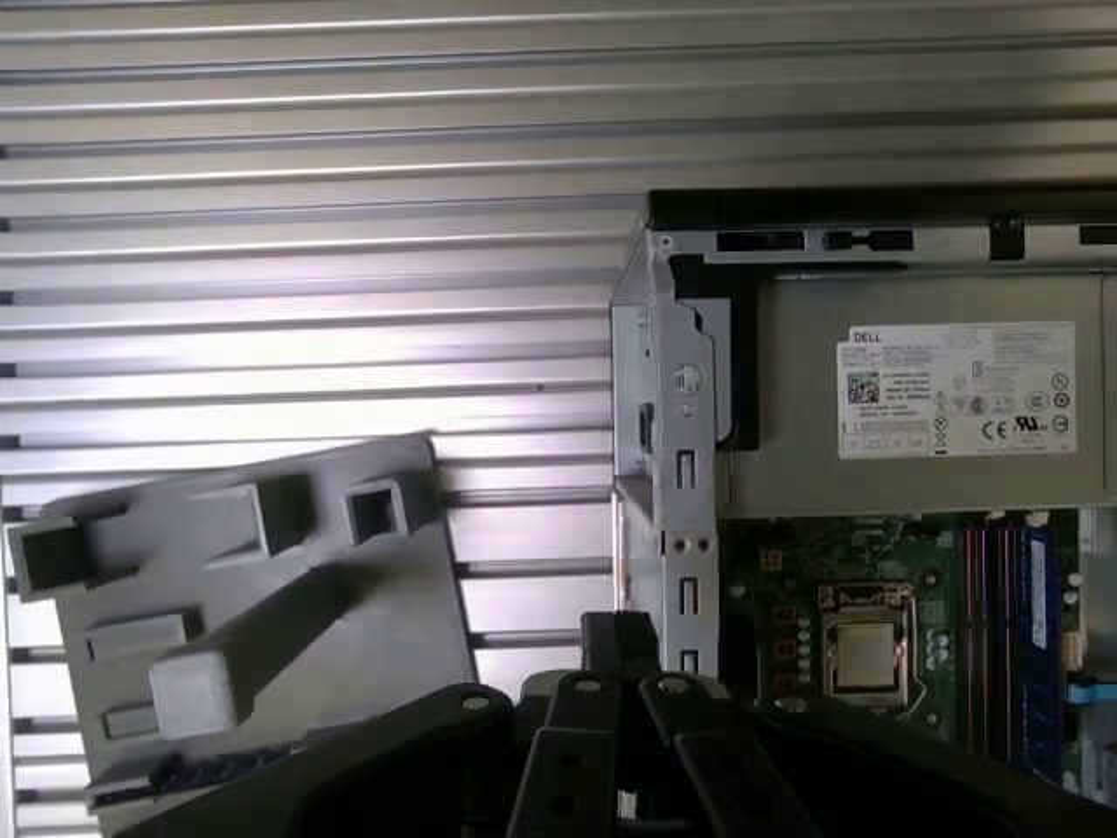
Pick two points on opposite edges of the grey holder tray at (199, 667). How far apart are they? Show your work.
True size ≈ 21.8 cm
Edges: (71, 671), (448, 545)
Size in pixels = √((448 − 71)² + (671 − 545)²) = 397 px
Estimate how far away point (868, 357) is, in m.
0.220
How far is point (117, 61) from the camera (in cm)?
37.2
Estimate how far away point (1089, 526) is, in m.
0.371
